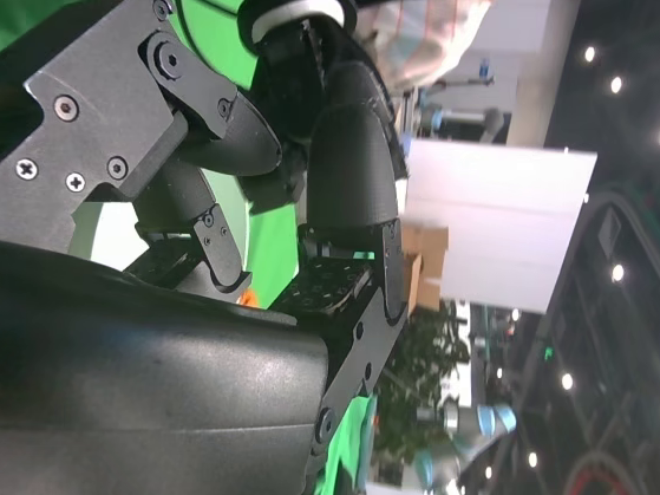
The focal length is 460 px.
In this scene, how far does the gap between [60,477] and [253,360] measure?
3.5cm

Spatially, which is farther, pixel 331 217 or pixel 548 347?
pixel 548 347

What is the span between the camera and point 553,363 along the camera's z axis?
464.1cm

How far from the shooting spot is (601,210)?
13.065ft

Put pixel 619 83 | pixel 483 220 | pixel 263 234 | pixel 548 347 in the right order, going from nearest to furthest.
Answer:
pixel 263 234 < pixel 483 220 < pixel 619 83 < pixel 548 347

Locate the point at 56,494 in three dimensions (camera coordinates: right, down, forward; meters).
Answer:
(-0.039, 0.035, 0.065)

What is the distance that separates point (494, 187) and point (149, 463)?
233.6 centimetres

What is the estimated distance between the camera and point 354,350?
0.434 feet

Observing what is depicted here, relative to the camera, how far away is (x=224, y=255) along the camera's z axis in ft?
0.572

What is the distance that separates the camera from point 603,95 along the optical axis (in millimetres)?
4051

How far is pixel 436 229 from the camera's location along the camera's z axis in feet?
7.922

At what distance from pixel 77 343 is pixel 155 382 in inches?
0.53

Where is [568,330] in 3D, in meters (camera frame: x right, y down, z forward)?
(2.306, 0.798, 4.425)

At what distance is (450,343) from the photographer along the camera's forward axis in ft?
11.958

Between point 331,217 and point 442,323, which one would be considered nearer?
point 331,217

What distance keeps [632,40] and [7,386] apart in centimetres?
471.4

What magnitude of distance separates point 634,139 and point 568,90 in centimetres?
84.6

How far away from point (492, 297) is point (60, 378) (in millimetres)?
2740

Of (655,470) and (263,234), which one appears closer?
(263,234)

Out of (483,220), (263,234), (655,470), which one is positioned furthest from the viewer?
(655,470)

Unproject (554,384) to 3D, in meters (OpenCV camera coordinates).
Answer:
(2.251, 1.374, 4.604)

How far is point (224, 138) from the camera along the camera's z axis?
0.133 meters

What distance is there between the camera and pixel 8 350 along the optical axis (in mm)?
62
